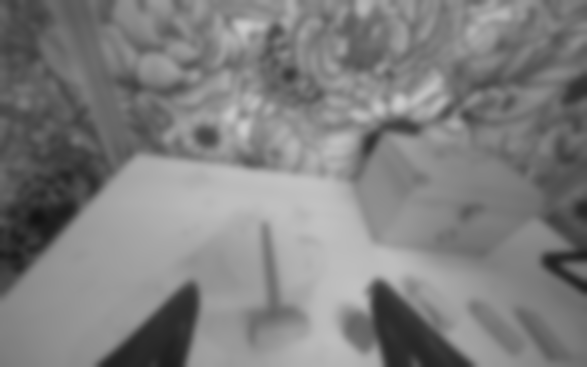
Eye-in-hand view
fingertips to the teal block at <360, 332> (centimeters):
24
